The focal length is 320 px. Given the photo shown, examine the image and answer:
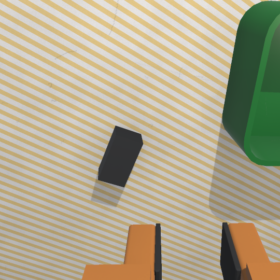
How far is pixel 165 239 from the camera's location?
35.1 centimetres

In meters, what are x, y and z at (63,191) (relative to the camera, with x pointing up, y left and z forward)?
(-0.049, 0.074, 0.314)

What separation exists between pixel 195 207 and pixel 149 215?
0.048m

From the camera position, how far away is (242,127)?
25.0 cm

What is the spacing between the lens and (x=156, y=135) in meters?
0.298

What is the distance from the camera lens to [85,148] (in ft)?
0.976

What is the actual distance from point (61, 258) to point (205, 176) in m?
0.175

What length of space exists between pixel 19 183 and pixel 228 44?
0.225 metres

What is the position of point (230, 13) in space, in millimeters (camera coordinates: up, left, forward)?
(102, -73, 258)

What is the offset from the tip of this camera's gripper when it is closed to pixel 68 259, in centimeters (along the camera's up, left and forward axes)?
(-8.6, 9.8, 21.9)

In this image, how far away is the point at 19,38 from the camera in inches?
10.01

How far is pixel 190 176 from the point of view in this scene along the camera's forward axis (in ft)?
1.051

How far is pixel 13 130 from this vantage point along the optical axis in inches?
11.21

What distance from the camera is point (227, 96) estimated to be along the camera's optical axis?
28.3 cm

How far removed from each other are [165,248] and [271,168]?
14.4cm

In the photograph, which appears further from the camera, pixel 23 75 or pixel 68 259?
pixel 68 259

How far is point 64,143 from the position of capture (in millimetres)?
294

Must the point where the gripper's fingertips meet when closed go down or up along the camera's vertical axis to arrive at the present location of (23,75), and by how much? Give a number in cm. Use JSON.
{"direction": "up", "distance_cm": 9.4}

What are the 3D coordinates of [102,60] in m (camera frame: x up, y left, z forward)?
(0.065, 0.031, 0.266)

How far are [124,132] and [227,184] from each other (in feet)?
0.406

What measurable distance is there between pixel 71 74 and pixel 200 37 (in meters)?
0.110
